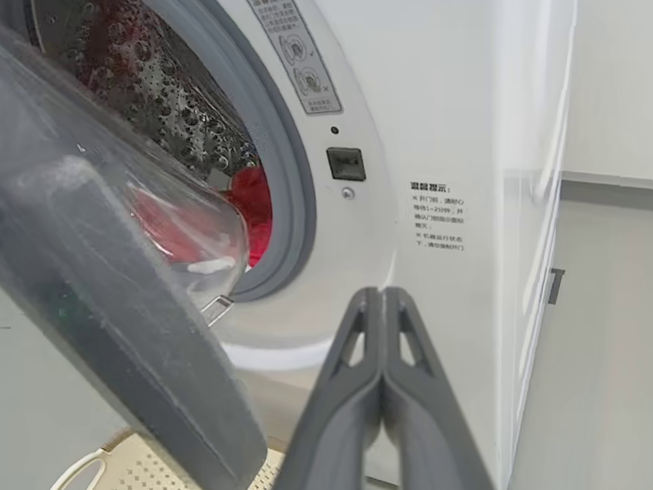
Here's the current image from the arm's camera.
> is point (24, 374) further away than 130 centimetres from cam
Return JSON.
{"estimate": false}
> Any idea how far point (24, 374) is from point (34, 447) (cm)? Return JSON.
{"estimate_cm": 16.8}
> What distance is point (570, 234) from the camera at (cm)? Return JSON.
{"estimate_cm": 85.9}
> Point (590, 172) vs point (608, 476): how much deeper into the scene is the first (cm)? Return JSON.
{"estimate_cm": 29.3}
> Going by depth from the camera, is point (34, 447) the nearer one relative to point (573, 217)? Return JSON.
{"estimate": true}
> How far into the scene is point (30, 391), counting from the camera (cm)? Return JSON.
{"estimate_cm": 85.2}
